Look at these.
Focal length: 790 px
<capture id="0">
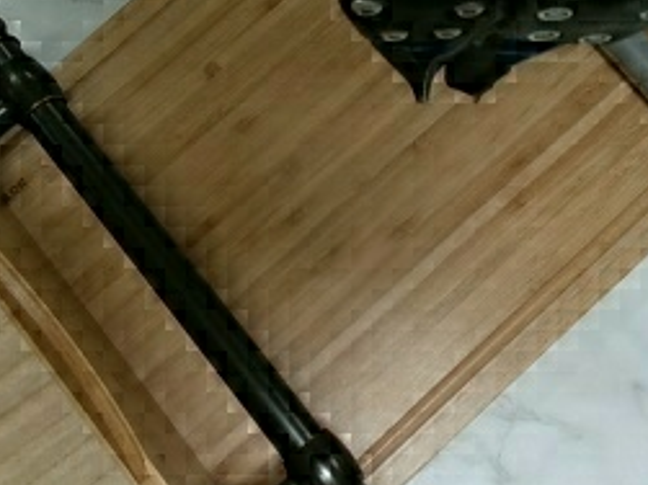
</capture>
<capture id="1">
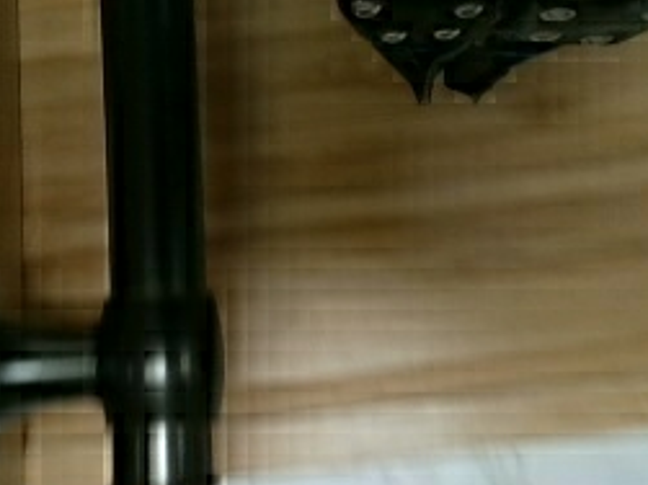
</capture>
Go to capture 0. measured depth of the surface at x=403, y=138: 43.6 centimetres
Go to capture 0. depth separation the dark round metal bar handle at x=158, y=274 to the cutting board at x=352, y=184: 6.8 centimetres
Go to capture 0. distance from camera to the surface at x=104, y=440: 31.8 centimetres
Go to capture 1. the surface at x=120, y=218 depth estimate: 17.4 centimetres
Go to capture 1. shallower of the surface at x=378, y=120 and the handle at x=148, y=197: The handle at x=148, y=197
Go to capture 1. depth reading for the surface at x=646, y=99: 24.7 centimetres
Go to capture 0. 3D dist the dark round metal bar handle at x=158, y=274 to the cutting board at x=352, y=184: 12.3 centimetres
